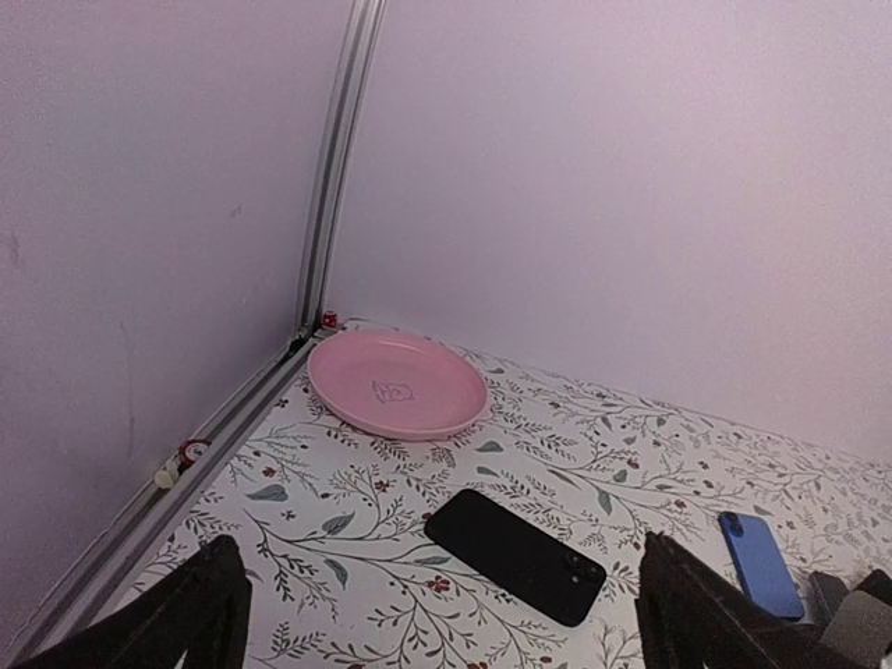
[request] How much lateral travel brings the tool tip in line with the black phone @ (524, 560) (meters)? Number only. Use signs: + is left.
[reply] -0.065
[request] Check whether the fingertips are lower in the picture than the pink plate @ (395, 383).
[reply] yes
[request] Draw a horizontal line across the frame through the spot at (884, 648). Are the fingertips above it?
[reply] yes
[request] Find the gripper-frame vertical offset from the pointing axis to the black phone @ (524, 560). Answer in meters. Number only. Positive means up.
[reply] -0.224
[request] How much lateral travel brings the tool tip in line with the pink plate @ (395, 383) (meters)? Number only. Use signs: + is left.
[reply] 0.054
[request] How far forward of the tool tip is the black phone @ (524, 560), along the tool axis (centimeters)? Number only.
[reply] 16.6
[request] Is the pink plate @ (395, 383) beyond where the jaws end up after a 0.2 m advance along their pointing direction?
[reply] yes
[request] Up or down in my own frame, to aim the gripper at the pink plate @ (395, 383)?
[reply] down
